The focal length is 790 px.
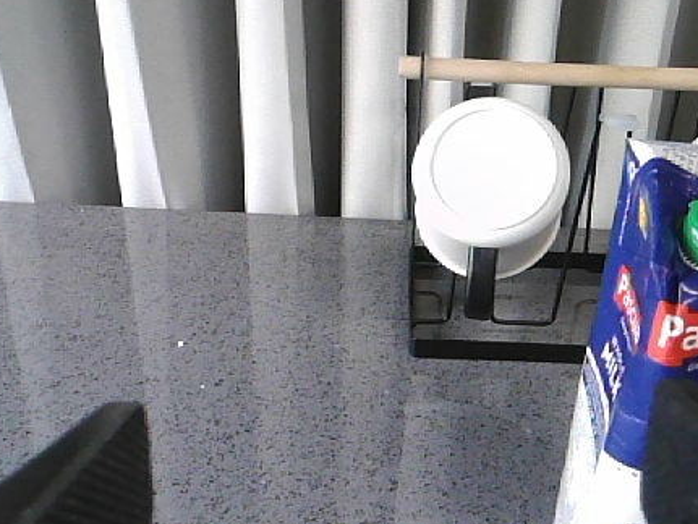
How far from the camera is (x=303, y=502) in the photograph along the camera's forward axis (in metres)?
0.404

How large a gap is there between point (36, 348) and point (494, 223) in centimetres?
30.3

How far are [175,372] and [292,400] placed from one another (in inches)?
3.06

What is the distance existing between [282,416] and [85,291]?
20.5 centimetres

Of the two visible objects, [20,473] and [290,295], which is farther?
[290,295]

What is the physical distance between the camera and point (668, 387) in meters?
0.099

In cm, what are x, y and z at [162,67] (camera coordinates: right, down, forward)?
(-14.8, -15.6, 64.8)

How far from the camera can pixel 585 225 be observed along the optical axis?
0.637 meters

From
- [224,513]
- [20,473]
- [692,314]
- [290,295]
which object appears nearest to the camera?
[20,473]

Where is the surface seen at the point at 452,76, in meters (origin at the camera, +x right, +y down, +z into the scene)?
(0.064, -0.114, 0.481)

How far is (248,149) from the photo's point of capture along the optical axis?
26.58 inches

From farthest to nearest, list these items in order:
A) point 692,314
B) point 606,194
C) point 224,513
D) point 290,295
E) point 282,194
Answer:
1. point 282,194
2. point 606,194
3. point 290,295
4. point 224,513
5. point 692,314

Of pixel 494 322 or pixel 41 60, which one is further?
pixel 41 60

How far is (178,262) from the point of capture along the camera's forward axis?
24.57 inches

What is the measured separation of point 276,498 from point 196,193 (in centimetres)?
36.4

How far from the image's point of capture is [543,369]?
496mm

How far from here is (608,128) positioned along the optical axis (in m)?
0.588

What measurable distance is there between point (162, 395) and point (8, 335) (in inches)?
4.99

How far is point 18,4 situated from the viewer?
644mm

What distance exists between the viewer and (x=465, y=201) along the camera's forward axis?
0.425 meters

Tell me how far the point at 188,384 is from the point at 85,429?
1.325 ft

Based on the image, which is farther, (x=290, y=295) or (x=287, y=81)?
(x=287, y=81)

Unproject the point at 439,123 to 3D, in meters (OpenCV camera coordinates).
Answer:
(0.050, -0.077, 0.436)
